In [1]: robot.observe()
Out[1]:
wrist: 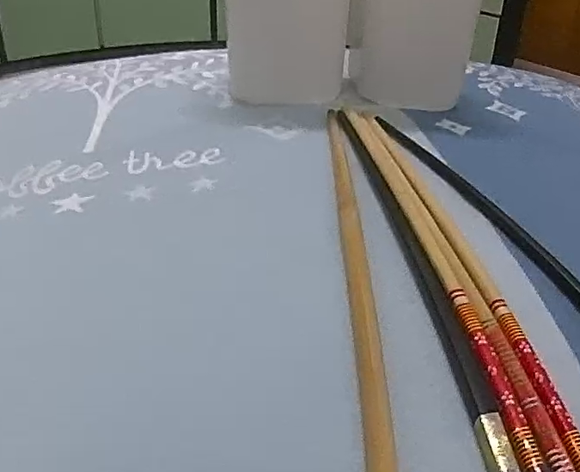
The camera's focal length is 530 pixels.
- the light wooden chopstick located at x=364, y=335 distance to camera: 0.154m
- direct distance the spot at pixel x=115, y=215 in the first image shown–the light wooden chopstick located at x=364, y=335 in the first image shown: 0.113m
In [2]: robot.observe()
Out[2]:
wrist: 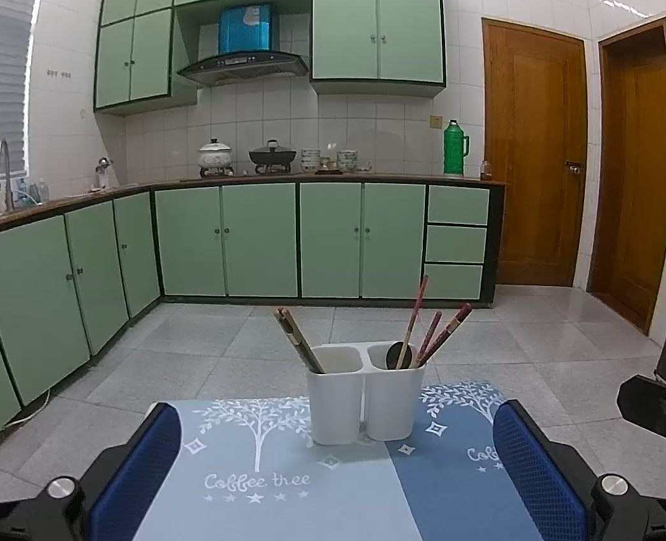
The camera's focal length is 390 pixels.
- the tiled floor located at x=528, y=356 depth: 1.705m
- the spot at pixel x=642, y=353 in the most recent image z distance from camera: 1.621m
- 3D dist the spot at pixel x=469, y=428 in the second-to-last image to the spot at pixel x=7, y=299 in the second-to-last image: 0.156m
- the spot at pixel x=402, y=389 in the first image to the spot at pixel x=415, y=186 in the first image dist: 0.105m
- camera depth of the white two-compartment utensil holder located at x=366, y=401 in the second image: 0.480m
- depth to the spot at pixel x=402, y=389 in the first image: 0.144m
